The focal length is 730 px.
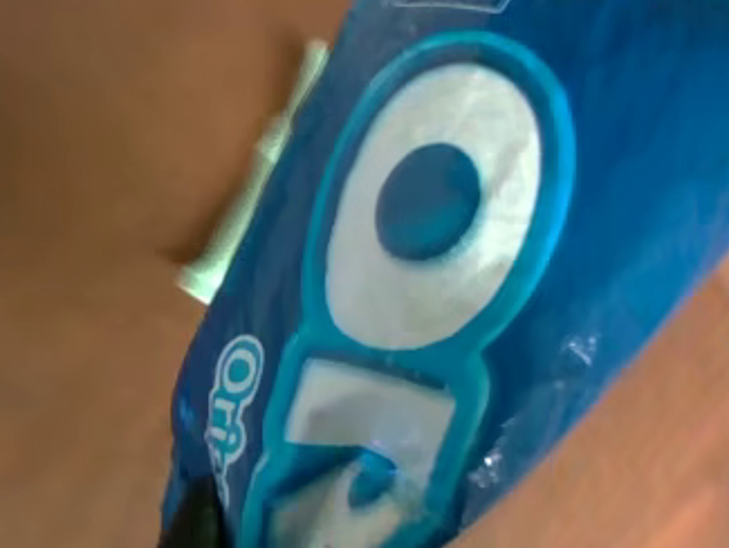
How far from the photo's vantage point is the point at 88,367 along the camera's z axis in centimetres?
27.7

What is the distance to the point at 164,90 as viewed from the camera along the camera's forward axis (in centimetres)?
31.1

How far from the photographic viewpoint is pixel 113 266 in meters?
0.289

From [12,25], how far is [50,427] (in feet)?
0.551

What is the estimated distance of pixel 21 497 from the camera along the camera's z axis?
258 mm

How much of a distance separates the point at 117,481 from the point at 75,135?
14.2cm

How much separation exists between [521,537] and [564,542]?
0.078 feet

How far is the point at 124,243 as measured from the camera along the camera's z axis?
292mm

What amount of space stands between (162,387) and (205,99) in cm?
12.8

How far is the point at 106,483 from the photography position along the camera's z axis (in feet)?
0.894

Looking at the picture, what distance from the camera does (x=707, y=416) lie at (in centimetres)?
40.9

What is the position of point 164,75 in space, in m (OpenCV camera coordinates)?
(-0.089, -0.088, 0.312)

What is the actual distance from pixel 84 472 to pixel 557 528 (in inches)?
8.63

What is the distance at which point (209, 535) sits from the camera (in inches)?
2.88

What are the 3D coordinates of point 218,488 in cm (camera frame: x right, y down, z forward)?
(-1.5, 2.2, 7.5)

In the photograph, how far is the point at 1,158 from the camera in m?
0.276

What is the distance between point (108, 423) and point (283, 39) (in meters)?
0.192

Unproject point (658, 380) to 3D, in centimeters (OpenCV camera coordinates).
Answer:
(14.8, 5.5, 40.0)
